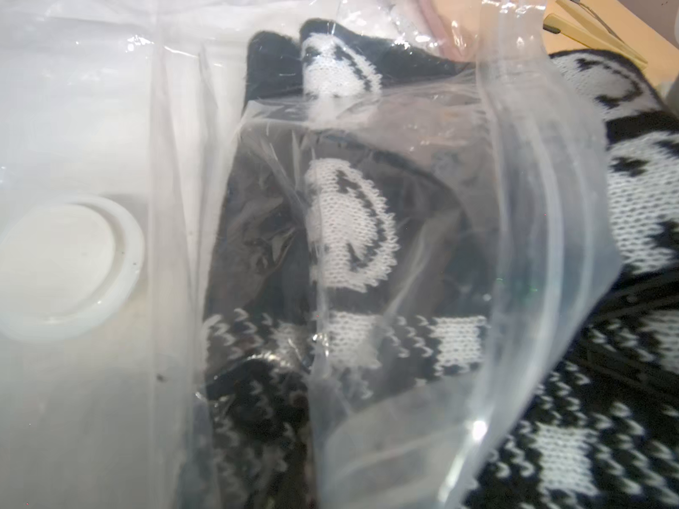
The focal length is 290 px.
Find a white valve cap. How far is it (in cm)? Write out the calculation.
Location: (60, 268)
Opposite edges: (22, 217), (100, 323)
Apparent size = √((100 − 22)² + (323 − 217)²) = 132 px
True size ≈ 5.5 cm
Depth = focal length × true size / apparent size = 290 × 5.5 / 132 = 12.1 cm
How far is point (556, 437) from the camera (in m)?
0.088
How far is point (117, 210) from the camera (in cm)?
13.0
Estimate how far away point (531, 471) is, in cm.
8.7
